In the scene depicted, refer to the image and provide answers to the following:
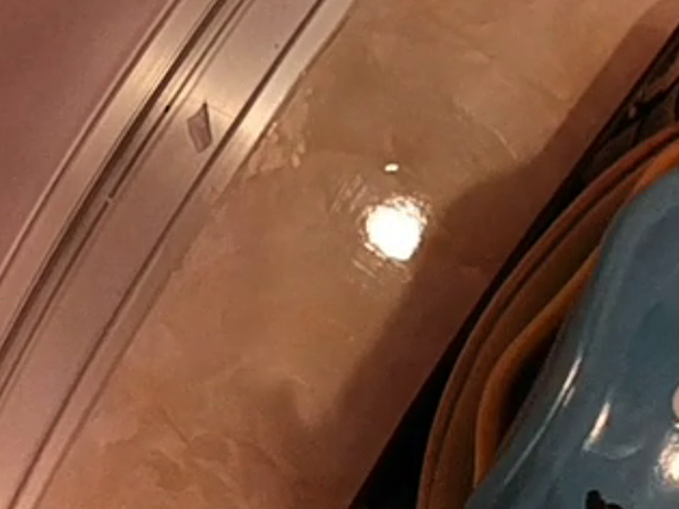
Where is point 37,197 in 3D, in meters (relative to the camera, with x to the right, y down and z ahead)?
(-0.084, -0.014, 0.200)

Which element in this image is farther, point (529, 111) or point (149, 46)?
point (149, 46)

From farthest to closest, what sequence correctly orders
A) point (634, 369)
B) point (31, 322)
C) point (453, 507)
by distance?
point (31, 322) > point (453, 507) > point (634, 369)

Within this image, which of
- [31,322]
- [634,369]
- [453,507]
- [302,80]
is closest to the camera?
[634,369]

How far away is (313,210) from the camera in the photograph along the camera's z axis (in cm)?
17.1

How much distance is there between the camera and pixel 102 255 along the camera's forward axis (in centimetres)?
19.1

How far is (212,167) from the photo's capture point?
177 millimetres

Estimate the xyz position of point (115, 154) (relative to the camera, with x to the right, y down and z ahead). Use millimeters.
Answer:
(-61, -26, 200)

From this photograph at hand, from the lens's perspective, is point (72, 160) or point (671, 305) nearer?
point (671, 305)

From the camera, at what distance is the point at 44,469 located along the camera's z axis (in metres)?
0.173

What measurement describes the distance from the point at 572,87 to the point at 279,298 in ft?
0.278

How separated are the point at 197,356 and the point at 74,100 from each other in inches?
2.89

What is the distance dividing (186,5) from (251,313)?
89mm

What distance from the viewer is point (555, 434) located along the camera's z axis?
0.321ft

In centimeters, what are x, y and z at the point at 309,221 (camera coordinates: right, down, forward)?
(-0.7, -0.7, 17.1)

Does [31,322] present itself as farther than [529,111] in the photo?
Yes

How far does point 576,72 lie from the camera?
0.172 metres

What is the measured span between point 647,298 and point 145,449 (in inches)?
4.63

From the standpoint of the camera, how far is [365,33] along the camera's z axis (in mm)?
169

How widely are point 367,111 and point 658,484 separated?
0.332 feet

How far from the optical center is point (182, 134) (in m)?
0.196

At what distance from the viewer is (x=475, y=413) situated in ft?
0.430
